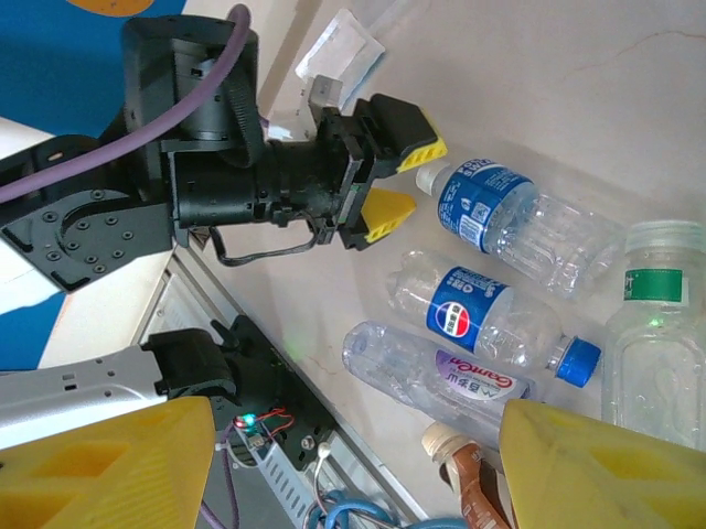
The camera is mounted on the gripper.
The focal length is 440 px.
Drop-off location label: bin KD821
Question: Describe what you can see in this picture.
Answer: Several plastic bottles lie on a pale surface, with a black robot arm with yellow gripper tips reaching toward them, another gripper's yellow fingers in the foreground, and cables and metal framing nearby.

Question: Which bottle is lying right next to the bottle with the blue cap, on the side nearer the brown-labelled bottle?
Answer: The clear bottle with the purple and white label is lying next to the blue-capped bottle.

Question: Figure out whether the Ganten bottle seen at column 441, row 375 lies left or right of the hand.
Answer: right

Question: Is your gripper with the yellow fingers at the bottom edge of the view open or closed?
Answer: Your gripper is open, with a wide gap between its yellow fingers.

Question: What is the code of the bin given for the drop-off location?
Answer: KD821

